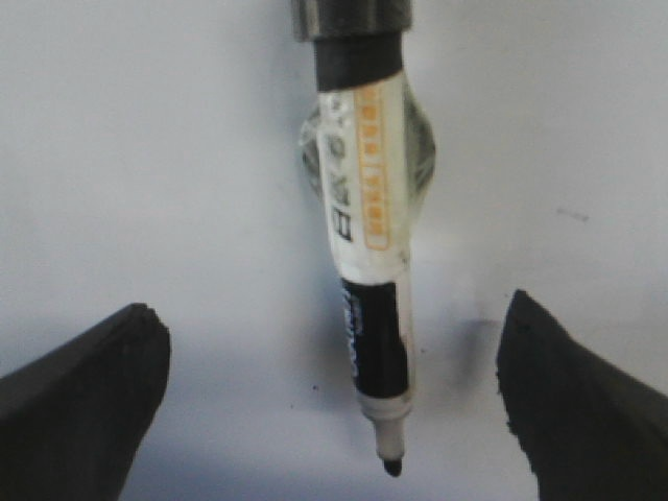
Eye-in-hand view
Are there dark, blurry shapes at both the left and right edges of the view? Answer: Yes, on both sides
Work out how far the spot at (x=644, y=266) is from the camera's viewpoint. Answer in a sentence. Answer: The image puts the spot at (x=644, y=266) at a depth of 0.129 metres.
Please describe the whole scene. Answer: A black and white marker with its tip exposed points downward in front of a pale surface. Behind its body is a dark round object that looks wrapped in something clear. Two dark, out-of-focus gripper fingers reach in from the lower left and lower right.
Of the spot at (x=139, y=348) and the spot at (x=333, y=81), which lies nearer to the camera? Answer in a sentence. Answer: Checking the spot at (x=139, y=348) against the spot at (x=333, y=81), the one with less depth is the spot at (x=333, y=81).
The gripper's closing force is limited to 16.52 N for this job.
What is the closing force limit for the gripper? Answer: The closing force limit is 16.52 N.
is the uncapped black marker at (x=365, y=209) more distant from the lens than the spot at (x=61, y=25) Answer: no
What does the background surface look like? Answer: Plain, pale grey-white surface
